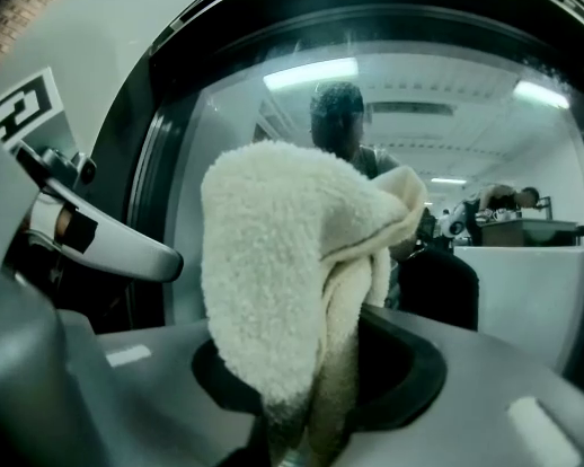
depth reading for the cloth at (295,266) (centimetres) = 6.5
the point at (311,211) camera range (centimetres) = 6.4
depth to the point at (318,364) (centimetres) = 7.8
the point at (313,178)–the cloth at (295,266) distance (centimetres) = 3.5
the point at (280,359) depth value (centimetres) = 6.3
est. distance the point at (288,323) to the point at (311,211) (centimetres) = 4.4
